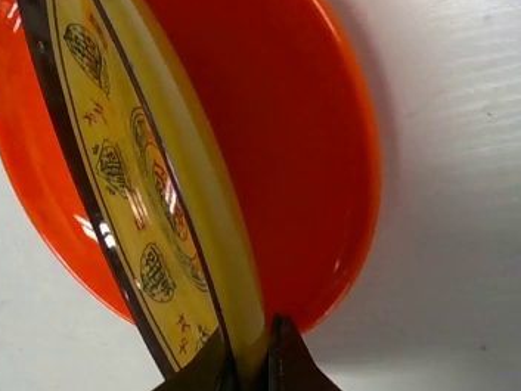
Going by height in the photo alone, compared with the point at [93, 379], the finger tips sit higher.
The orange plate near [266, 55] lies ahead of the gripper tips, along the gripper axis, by 6.4 cm.
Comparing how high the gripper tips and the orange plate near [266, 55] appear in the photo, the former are lower.
